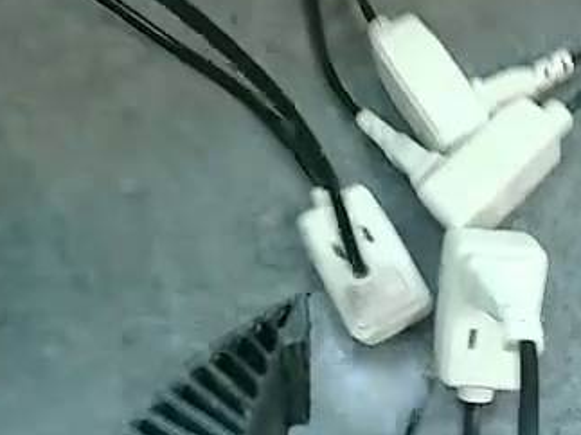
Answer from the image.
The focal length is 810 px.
Query: Which of the spot at pixel (545,180) and the white plug located at (484,311) is the camera farther from?
Result: The more distant is the spot at pixel (545,180).
Query: What's the depth of the small white block located at (366,286) in this frame?
Result: The small white block located at (366,286) sits about 26.4 centimetres away.
Query: Say which is nearer to the lens: the spot at pixel (44,221) or the spot at pixel (508,144).
Result: It looks like the spot at pixel (508,144) is nearer.
